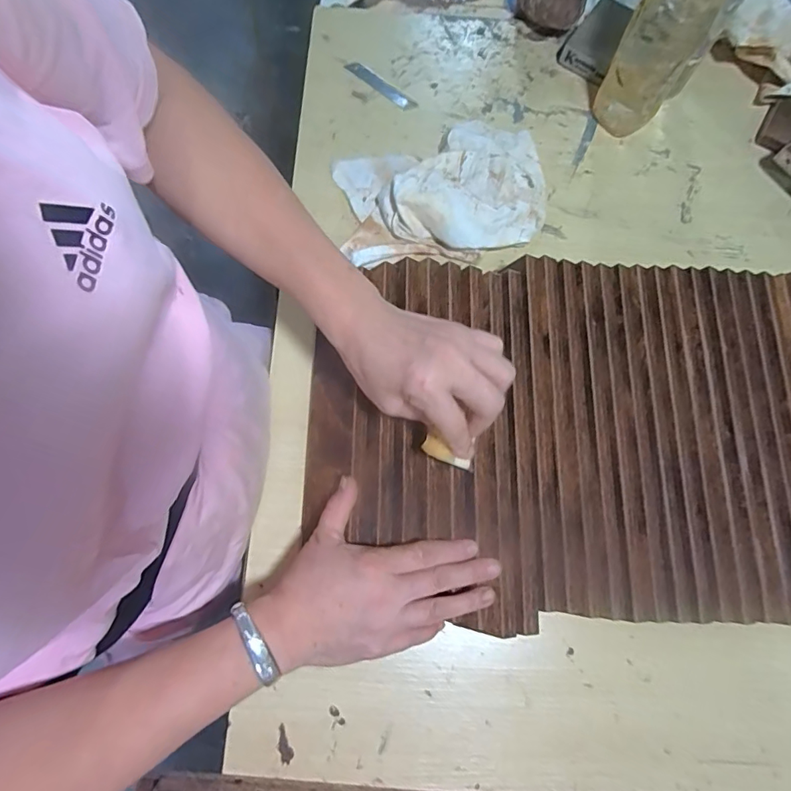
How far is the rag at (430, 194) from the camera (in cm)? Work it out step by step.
Edge pixels: (341, 248), (545, 185)
Physical span ≈ 22.8 cm
Apparent span = √((545 - 341)² + (248 - 185)²) = 214 px
Focal length ≈ 480 px
Distance from the camera = focal length × physical span / apparent span = 480 × 22.8 / 214 = 51.1 cm
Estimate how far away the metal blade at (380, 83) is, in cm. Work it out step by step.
Edge pixels: (348, 63), (412, 108)
Physical span ≈ 9.2 cm
Apparent span = √((412 - 348)² + (108 - 63)²) = 78 px
Distance from the camera = focal length × physical span / apparent span = 480 × 9.2 / 78 = 56.6 cm
